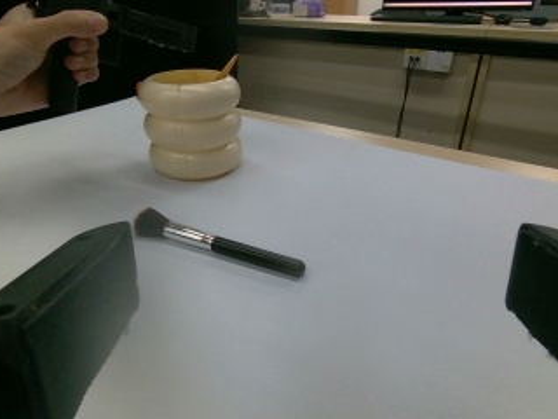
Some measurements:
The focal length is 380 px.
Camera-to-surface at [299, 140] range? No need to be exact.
0.51 m.

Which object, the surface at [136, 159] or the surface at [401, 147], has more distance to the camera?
The surface at [401, 147].

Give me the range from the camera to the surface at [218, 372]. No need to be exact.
0.20 m.

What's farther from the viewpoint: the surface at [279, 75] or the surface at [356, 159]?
The surface at [279, 75].

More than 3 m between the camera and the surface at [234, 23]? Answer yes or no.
No.

